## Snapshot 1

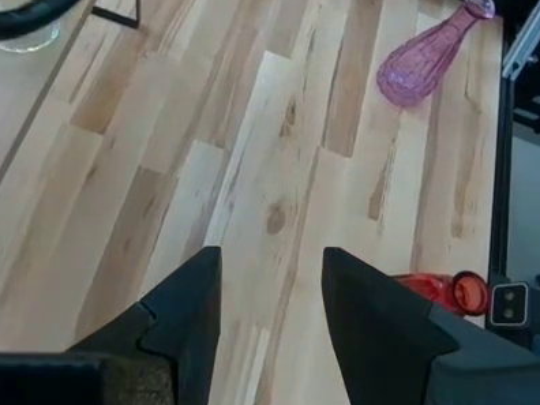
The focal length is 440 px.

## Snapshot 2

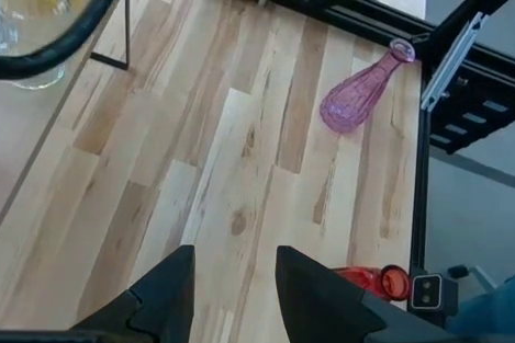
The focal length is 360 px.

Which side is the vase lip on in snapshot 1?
right
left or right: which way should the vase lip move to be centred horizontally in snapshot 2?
left
